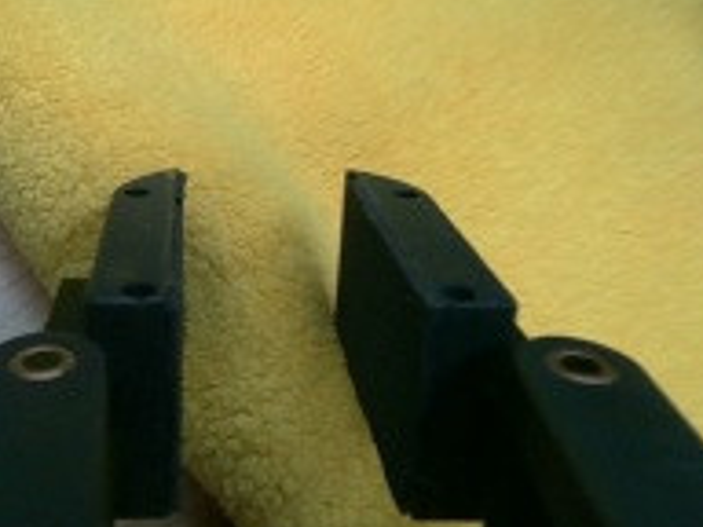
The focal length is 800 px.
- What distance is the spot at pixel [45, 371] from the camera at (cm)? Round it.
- Looks like 6 cm.
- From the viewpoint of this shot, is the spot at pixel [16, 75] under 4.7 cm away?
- No
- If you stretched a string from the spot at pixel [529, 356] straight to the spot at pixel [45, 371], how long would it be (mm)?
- 41 mm
